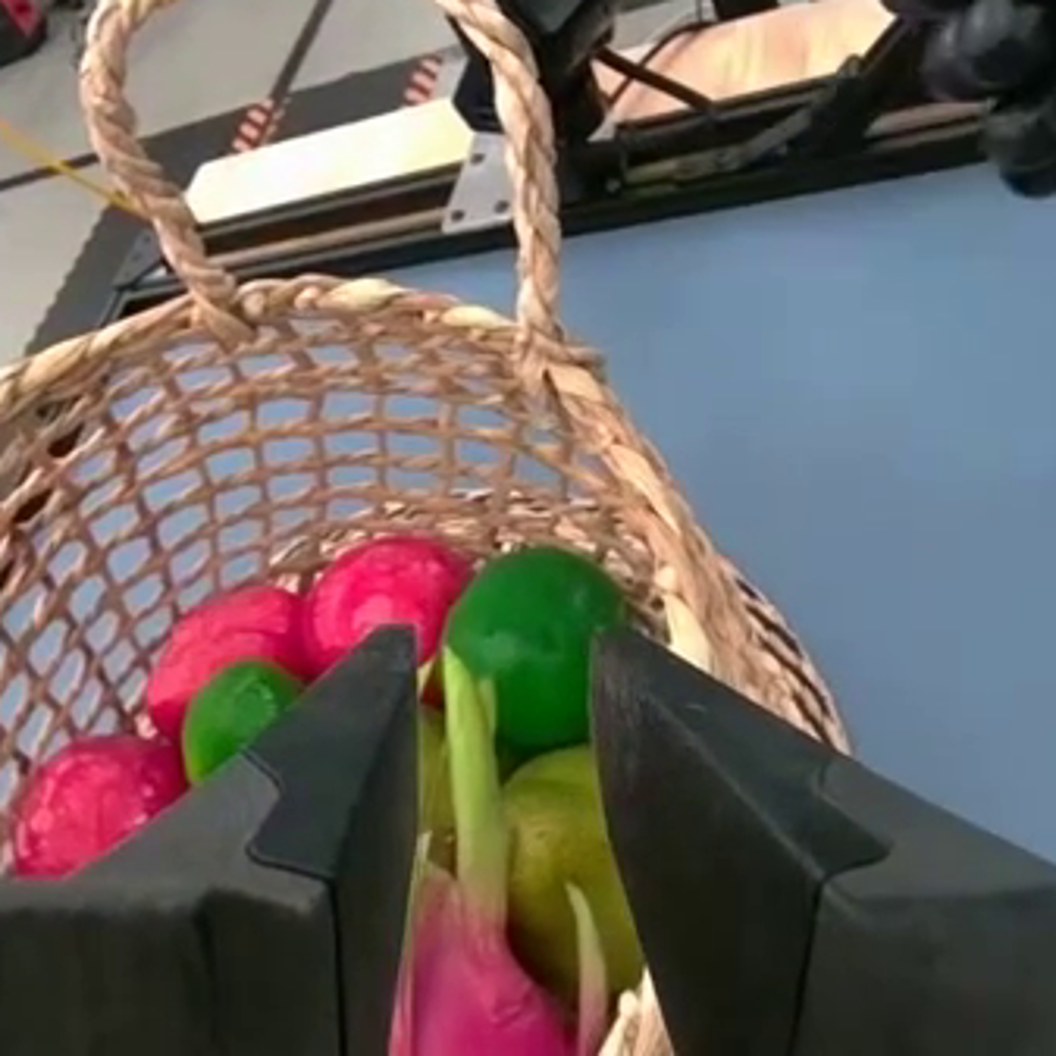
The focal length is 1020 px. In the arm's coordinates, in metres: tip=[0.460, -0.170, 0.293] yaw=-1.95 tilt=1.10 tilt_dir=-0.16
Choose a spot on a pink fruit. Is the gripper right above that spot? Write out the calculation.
Pink fruit: at (108, 784)
Going straight down, the gripper lands: below the image
Gap right in the image ≈ -0.234 m
Gap up in the image ≈ 0.118 m
Image right, in the arm's axes = (cos(yaw), sin(yaw)) = (cos(-1.95), sin(-1.95)) = (-0.370, -0.929)
Image up, in the arm's axes = (-sin(yaw), cos(yaw)) = (0.929, -0.370)
Move = gap right × image right + gap up × image up = -0.234 × (-0.370, -0.929) + 0.118 × (0.929, -0.370) = (0.196, 0.174) m
Target = tip + move = (0.460, -0.170) + (0.196, 0.174) = (0.656, 0.004) m
Distance to move = √(0.196² + 0.174²) = 0.262 m
Lined up (within 0.02 m)? 0.262 ≥ 0.02, so no
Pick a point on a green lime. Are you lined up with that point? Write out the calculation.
Green lime: at (245, 694)
Going straight down, the gripper lands: below the image
Gap right in the image ≈ -0.167 m
Gap up in the image ≈ 0.137 m
Image right, in the arm's axes = (cos(yaw), sin(yaw)) = (cos(-1.95), sin(-1.95)) = (-0.370, -0.929)
Image up, in the arm's axes = (-sin(yaw), cos(yaw)) = (0.929, -0.370)
Move = gap right × image right + gap up × image up = -0.167 × (-0.370, -0.929) + 0.137 × (0.929, -0.370) = (0.189, 0.104) m
Target = tip + move = (0.460, -0.170) + (0.189, 0.104) = (0.649, -0.066) m
Distance to move = √(0.189² + 0.104²) = 0.216 m
Lined up (within 0.02 m)? 0.216 ≥ 0.02, so no
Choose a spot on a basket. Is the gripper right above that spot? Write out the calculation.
Basket: at (421, 415)
Going straight down, the gripper lands: below the image
Gap right in the image ≈ -0.088 m
Gap up in the image ≈ 0.239 m
Image right, in the arm's axes = (cos(yaw), sin(yaw)) = (cos(-1.95), sin(-1.95)) = (-0.370, -0.929)
Image up, in the arm's axes = (-sin(yaw), cos(yaw)) = (0.929, -0.370)
Move = gap right × image right + gap up × image up = -0.088 × (-0.370, -0.929) + 0.239 × (0.929, -0.370) = (0.255, -0.007) m
Target = tip + move = (0.460, -0.170) + (0.255, -0.007) = (0.715, -0.177) m
Distance to move = √(0.255² + (-0.007)²) = 0.255 m
Lined up (within 0.02 m)? 0.255 ≥ 0.02, so no
